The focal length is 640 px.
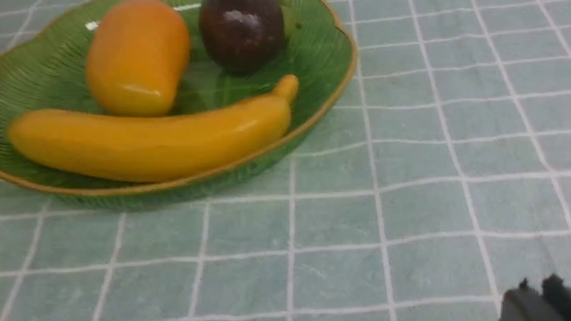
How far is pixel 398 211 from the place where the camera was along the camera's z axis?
1.126ft

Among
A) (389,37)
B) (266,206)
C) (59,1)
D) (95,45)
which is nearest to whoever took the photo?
(266,206)

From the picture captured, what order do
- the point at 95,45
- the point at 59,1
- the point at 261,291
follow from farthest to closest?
1. the point at 59,1
2. the point at 95,45
3. the point at 261,291

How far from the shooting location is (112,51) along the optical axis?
16.20 inches

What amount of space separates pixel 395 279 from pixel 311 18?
22.6cm

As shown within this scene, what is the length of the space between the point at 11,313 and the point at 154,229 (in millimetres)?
82

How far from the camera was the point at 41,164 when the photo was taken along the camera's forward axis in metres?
0.390

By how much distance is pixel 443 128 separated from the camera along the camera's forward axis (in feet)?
1.294

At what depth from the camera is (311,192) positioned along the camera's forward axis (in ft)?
1.190

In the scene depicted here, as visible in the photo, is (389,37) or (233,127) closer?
(233,127)

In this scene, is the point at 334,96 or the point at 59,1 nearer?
the point at 334,96

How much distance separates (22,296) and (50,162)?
8.7cm

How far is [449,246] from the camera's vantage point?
1.048 feet

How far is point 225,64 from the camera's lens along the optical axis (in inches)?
17.85

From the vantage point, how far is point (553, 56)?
0.439 metres

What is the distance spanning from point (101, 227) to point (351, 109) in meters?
0.173

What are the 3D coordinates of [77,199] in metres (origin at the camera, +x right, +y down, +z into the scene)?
(-0.107, 0.020, 0.329)

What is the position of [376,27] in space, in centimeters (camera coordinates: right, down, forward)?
(7.1, -10.3, 50.0)

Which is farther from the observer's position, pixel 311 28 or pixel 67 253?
pixel 311 28

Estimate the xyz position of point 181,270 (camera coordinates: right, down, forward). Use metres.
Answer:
(-0.054, 0.057, 0.329)

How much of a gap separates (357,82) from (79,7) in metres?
0.221

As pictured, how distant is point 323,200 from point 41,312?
0.157 m

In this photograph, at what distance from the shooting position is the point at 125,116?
0.400 meters
